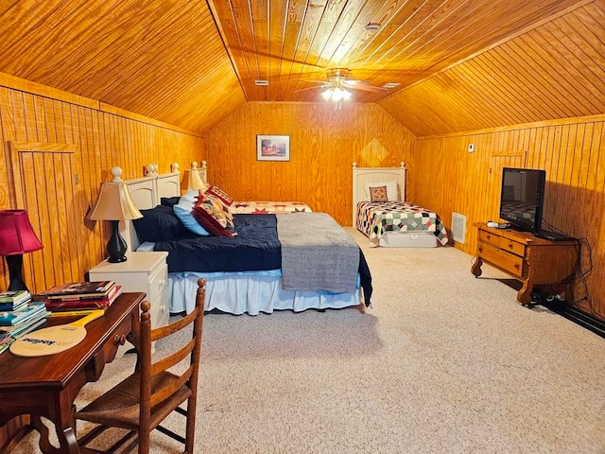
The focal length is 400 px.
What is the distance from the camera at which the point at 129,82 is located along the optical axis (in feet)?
9.64

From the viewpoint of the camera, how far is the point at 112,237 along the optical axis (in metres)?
2.81

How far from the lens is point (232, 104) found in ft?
20.9

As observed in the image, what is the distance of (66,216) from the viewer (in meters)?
2.45

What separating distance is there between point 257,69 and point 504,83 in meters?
2.57

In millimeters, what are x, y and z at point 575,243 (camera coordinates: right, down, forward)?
(2443, 148, 3615)

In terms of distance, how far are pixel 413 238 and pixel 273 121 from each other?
3.20 m

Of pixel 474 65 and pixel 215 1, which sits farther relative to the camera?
pixel 474 65

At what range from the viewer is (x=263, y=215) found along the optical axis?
509 cm

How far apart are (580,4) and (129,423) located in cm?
330

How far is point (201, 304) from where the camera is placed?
171cm

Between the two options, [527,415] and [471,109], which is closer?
[527,415]

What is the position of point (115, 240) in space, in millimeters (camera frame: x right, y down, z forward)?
(-1298, 95, 2807)

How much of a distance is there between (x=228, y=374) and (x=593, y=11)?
126 inches

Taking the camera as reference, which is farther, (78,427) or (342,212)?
(342,212)

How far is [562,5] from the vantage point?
254 cm

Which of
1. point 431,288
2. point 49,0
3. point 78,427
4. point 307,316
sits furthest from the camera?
point 431,288

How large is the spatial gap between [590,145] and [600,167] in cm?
24

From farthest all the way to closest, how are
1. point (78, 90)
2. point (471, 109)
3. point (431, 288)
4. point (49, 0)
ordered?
point (471, 109) > point (431, 288) > point (78, 90) > point (49, 0)

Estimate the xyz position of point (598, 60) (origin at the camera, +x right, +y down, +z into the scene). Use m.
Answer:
(2.11, -1.19, 2.87)

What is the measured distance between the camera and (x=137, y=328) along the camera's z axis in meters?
2.06

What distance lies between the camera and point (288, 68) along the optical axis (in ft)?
14.7

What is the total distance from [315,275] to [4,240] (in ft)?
7.27
